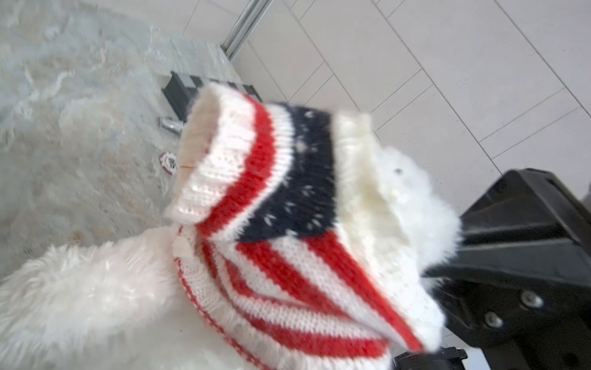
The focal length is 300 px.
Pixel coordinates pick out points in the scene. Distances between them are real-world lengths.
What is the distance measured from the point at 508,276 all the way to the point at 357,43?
26.49 inches

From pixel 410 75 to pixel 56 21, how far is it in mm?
645

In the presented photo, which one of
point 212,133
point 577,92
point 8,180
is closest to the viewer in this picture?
point 212,133

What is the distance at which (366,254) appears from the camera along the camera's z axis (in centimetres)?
10.4

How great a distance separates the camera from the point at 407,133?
714 mm

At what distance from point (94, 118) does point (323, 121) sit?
38.7cm

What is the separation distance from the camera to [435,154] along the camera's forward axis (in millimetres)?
697

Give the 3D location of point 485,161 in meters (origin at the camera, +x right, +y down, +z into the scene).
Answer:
(0.354, -0.034, 0.664)

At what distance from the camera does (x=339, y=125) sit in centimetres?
11.3

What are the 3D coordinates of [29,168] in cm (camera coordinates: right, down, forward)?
(-27.9, -1.8, 27.3)

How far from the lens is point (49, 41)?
0.387 meters

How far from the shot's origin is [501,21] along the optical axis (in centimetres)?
63.6

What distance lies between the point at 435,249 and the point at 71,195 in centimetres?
34.1

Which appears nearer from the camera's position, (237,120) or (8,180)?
(237,120)

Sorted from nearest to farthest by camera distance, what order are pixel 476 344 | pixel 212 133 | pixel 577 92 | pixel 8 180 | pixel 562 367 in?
pixel 212 133
pixel 562 367
pixel 476 344
pixel 8 180
pixel 577 92

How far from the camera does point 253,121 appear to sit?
0.097 m

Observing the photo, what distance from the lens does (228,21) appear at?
0.793 meters

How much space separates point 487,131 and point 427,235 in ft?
2.017

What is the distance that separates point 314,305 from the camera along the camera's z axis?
4.22 inches

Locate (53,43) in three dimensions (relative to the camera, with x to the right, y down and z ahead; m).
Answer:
(-0.341, -0.187, 0.392)

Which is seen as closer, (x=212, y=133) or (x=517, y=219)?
(x=212, y=133)

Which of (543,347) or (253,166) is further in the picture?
(543,347)

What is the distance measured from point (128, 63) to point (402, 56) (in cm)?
53.8
